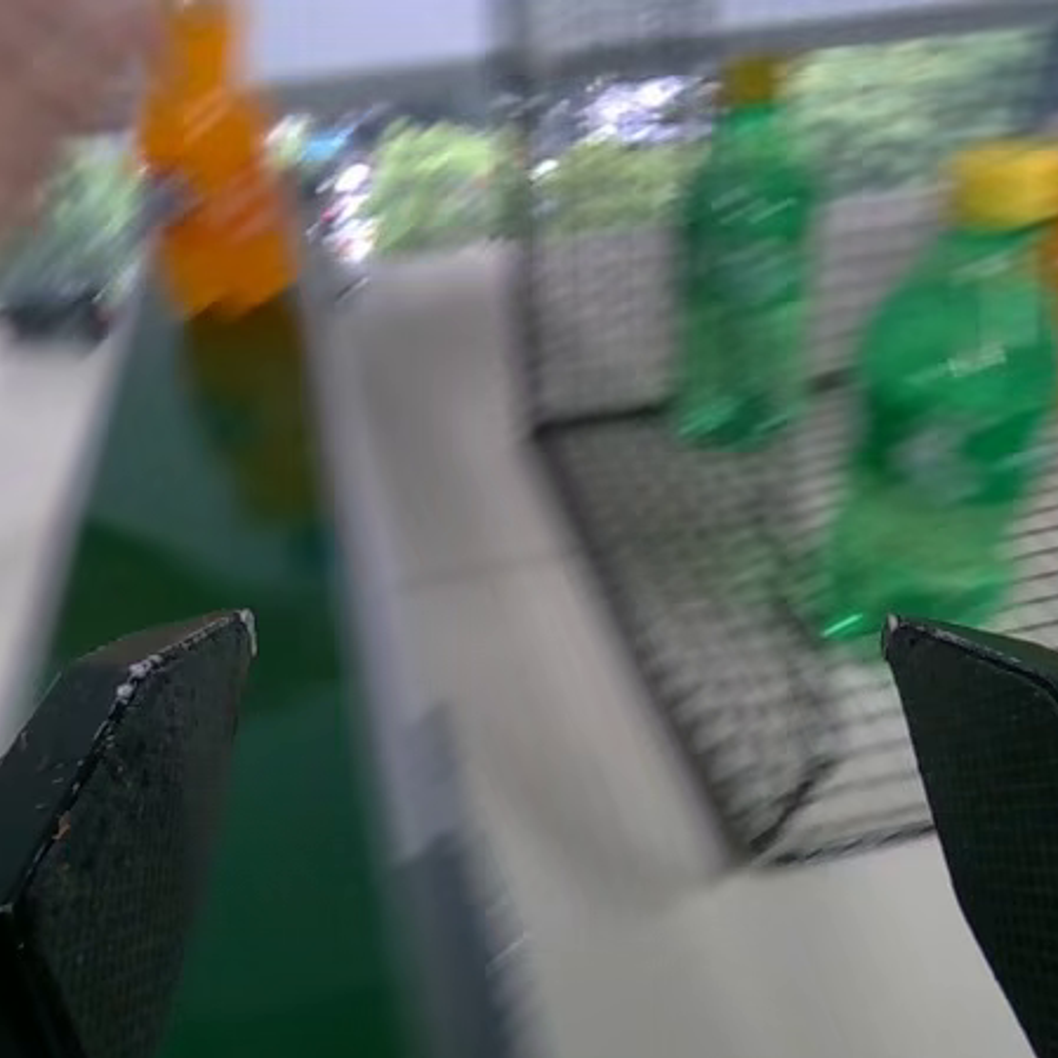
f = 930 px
[INFO] the green bottle at (x=745, y=258) span: 16.0 centimeters.
[INFO] width of the green bottle at (x=745, y=258) in scene: 5.1 centimeters.
[INFO] viewer distance to the green bottle at (x=745, y=258): 37.2 centimeters.
